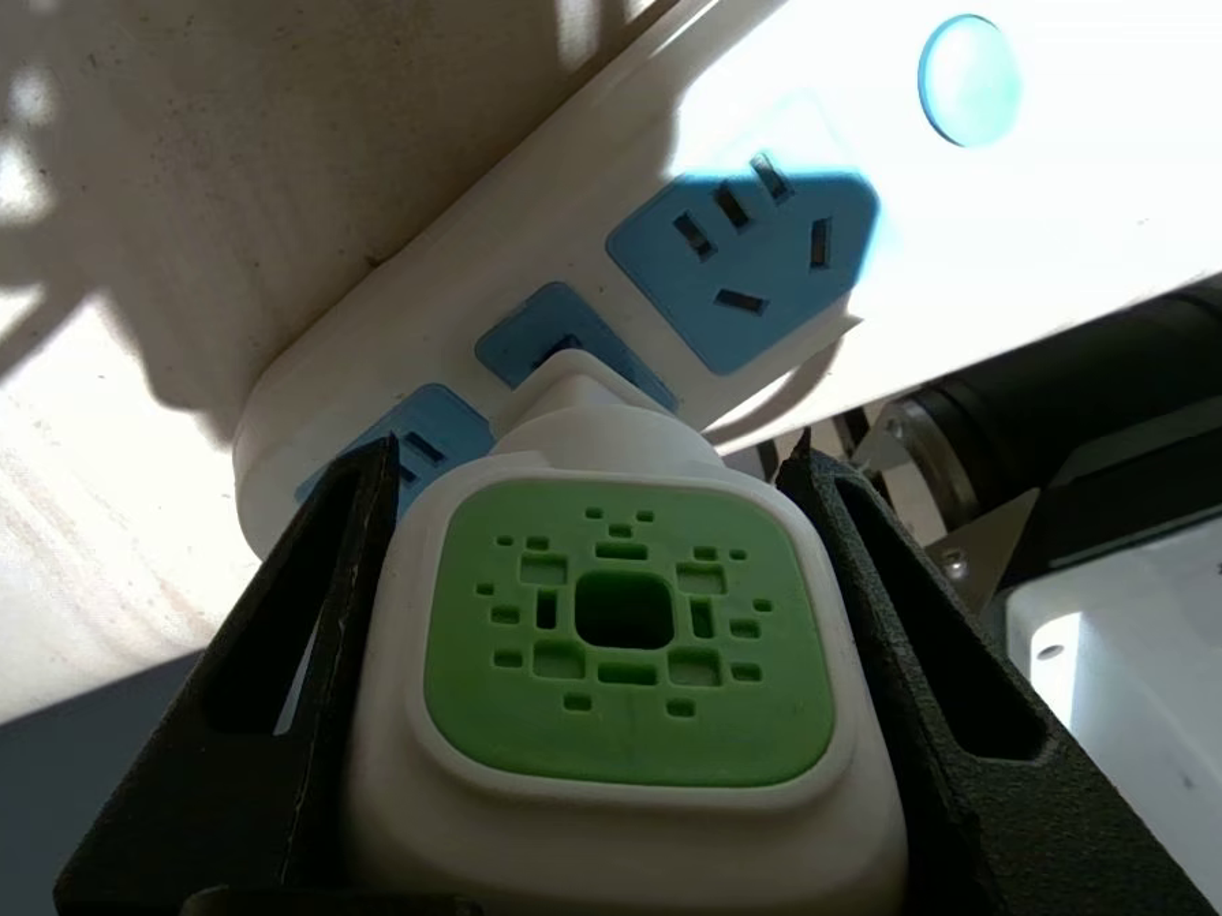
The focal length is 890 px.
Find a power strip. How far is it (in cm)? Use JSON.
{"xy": [665, 243], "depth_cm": 14.2}
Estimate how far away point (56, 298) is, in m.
0.157
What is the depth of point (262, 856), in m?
0.067
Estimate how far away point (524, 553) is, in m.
0.086
